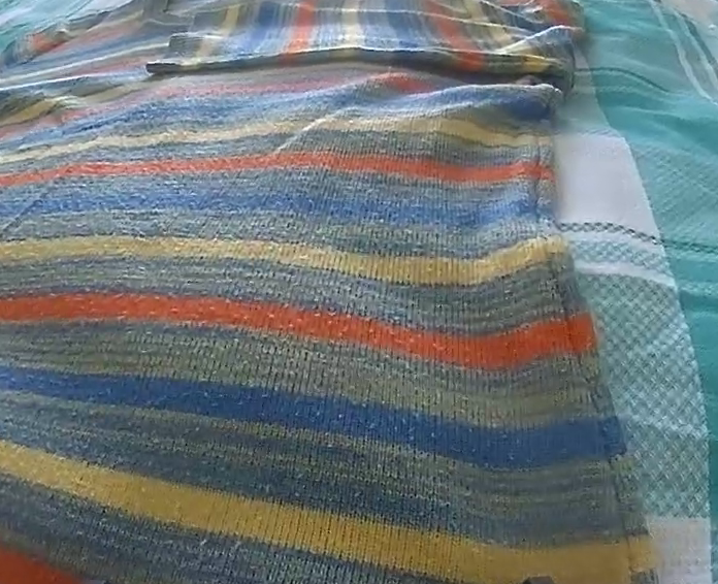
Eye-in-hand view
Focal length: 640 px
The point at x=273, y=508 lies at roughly 12 cm from the camera.
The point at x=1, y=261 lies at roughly 18 cm from the camera.
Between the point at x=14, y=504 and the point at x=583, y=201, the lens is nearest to the point at x=14, y=504.
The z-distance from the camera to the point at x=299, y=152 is 22 cm.
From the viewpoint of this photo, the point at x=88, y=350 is 15 cm away.
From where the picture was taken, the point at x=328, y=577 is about 11 cm away.
